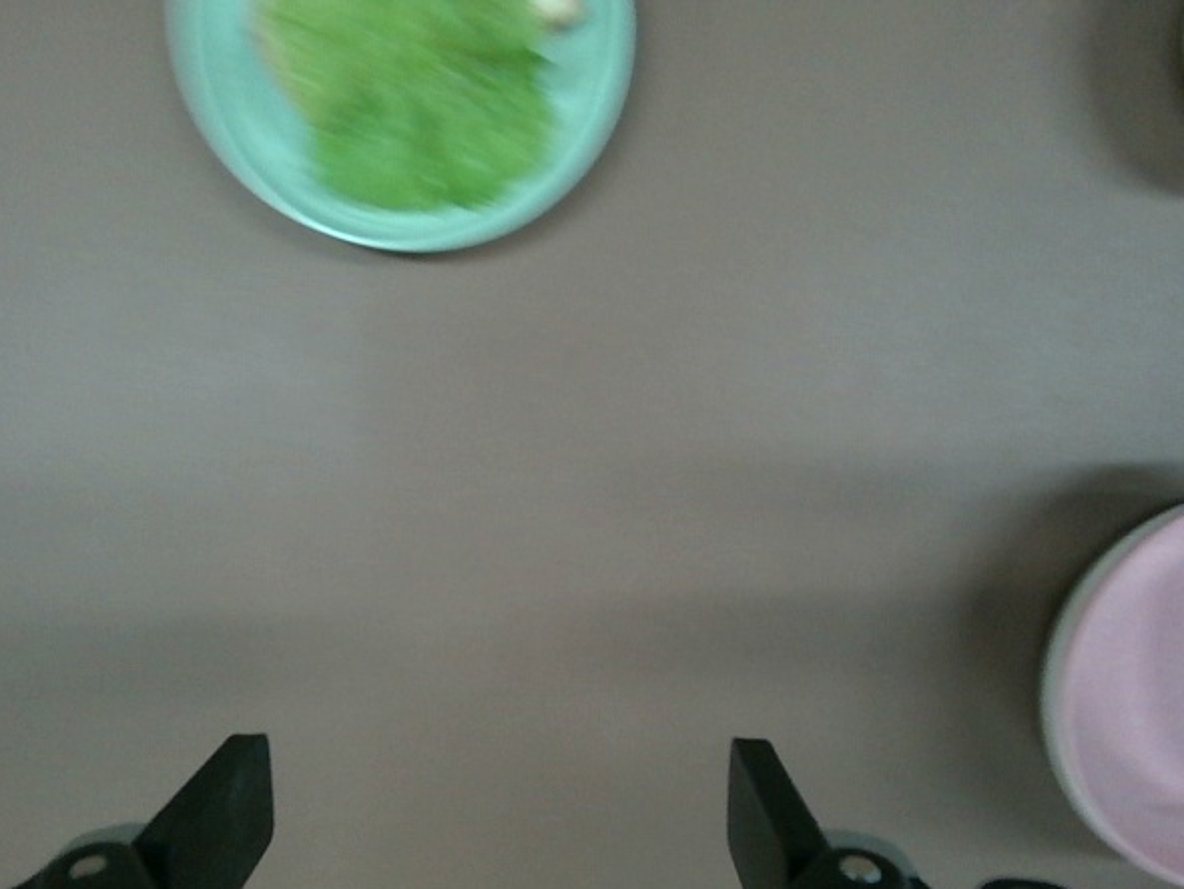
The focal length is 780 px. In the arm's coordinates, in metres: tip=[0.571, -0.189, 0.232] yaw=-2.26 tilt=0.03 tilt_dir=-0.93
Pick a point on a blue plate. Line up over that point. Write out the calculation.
Blue plate: pixel (253, 129)
Going straight down, the gripper lands at: (524, 592)
Gap right in the image ≈ -0.116 m
Gap up in the image ≈ 0.216 m
Image right, in the arm's axes = (cos(yaw), sin(yaw)) = (cos(-2.26), sin(-2.26)) = (-0.636, -0.772)
Image up, in the arm's axes = (-sin(yaw), cos(yaw)) = (0.772, -0.636)
Move = gap right × image right + gap up × image up = -0.116 × (-0.636, -0.772) + 0.216 × (0.772, -0.636) = (0.241, -0.048) m
Target = tip + move = (0.571, -0.189) + (0.241, -0.048) = (0.812, -0.237) m
Distance to move = √(0.241² + (-0.048)²) = 0.246 m
Lined up before moving (within 0.02 m)? 0.246 ≥ 0.02, so no
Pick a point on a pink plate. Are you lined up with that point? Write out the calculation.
Pink plate: pixel (1114, 663)
Going straight down, the gripper lands at: (524, 592)
Gap right in the image ≈ 0.278 m
Gap up in the image ≈ -0.035 m
Image right, in the arm's axes = (cos(yaw), sin(yaw)) = (cos(-2.26), sin(-2.26)) = (-0.636, -0.772)
Image up, in the arm's axes = (-sin(yaw), cos(yaw)) = (0.772, -0.636)
Move = gap right × image right + gap up × image up = 0.278 × (-0.636, -0.772) + (-0.035) × (0.772, -0.636) = (-0.204, -0.192) m
Target = tip + move = (0.571, -0.189) + (-0.204, -0.192) = (0.367, -0.381) m
Distance to move = √((-0.204)² + (-0.192)²) = 0.280 m
Lined up (within 0.02 m)? 0.280 ≥ 0.02, so no
